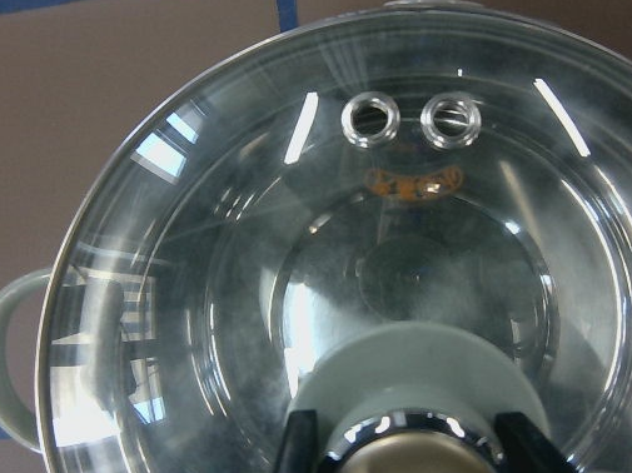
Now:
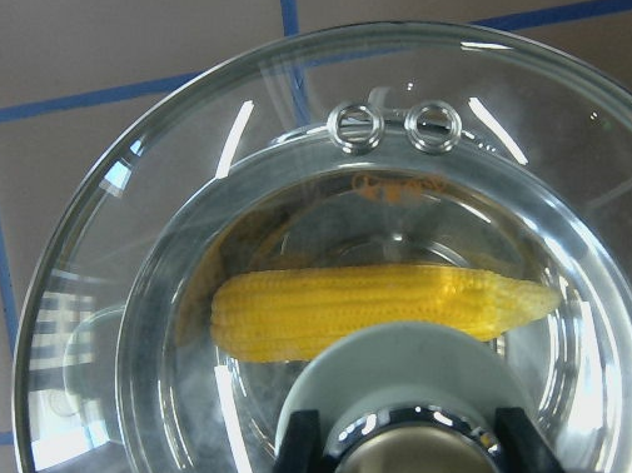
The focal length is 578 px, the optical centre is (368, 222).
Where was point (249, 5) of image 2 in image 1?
out of view
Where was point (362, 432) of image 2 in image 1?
moved
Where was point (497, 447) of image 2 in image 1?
moved
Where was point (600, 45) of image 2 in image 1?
out of view
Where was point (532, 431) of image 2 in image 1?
on the gripper
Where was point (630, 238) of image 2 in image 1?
out of view
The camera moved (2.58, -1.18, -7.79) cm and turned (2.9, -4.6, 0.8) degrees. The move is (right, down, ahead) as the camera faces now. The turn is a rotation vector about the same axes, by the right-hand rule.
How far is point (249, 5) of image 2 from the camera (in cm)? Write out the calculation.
In image 1: out of view, so can't triangulate
Depth by eye ≈ 38.7 cm
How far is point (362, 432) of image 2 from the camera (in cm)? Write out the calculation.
In image 1: it moved, so can't triangulate
Depth by eye ≈ 13.6 cm
